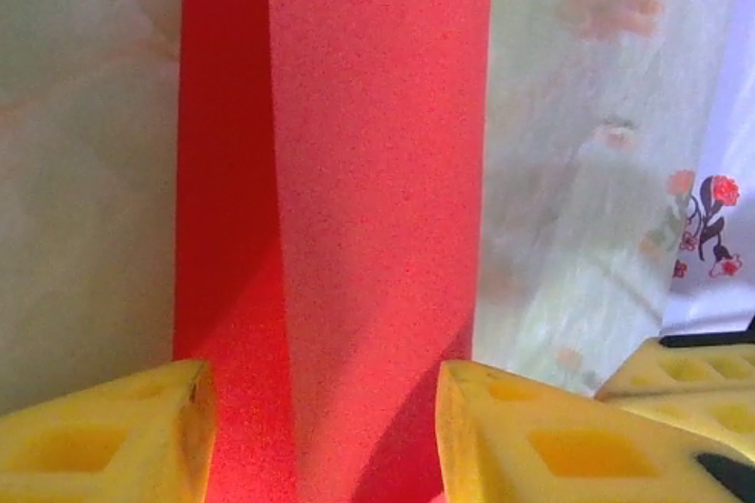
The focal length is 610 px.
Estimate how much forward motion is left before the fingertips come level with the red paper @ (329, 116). 30 mm forward.
